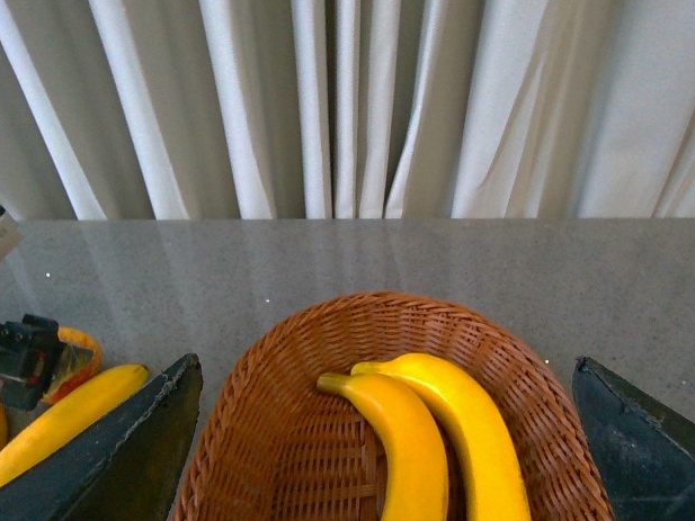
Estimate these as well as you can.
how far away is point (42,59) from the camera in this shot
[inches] Approximately 21.7 in.
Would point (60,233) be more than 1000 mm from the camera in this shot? No
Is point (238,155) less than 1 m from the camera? Yes
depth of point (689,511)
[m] It's 0.069 m away.
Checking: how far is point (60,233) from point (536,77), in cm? Looks like 67.2 cm.
